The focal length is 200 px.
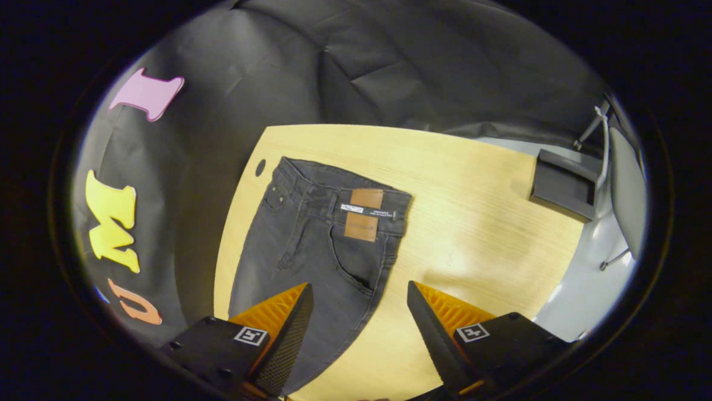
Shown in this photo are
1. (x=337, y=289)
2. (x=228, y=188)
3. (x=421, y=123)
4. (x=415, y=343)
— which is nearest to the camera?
(x=415, y=343)

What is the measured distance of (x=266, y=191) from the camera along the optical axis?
40.8 cm

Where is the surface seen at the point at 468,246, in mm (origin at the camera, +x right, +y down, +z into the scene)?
(111, 50, 163)

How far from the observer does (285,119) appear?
0.583 meters

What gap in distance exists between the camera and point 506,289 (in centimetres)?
12.4

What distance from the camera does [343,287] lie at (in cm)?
22.0

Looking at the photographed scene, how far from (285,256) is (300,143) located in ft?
0.877

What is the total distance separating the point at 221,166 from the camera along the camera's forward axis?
497 mm

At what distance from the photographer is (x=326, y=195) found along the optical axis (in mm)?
273

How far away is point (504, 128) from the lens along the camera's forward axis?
71.1 centimetres

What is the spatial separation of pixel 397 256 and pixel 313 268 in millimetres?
129

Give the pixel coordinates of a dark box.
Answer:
(564, 185)

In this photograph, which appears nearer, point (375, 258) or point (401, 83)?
point (375, 258)

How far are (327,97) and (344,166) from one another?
518 millimetres

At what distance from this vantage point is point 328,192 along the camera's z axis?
0.889 ft

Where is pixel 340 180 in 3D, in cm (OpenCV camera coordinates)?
(-2.3, -3.2, 27.8)

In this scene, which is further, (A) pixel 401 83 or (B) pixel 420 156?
(A) pixel 401 83

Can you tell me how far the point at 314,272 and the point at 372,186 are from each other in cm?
15.8
